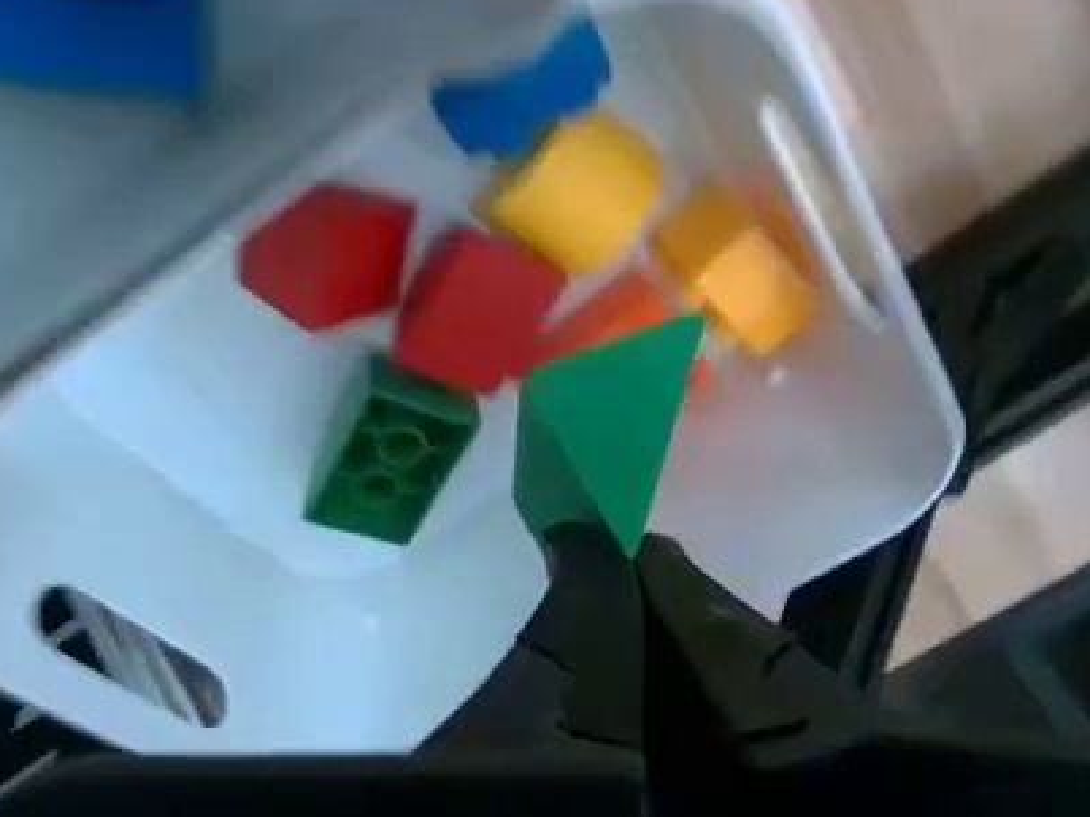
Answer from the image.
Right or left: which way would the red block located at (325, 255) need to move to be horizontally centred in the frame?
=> right
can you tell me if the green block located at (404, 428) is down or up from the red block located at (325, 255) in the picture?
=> down
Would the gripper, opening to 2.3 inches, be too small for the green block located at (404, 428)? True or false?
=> False
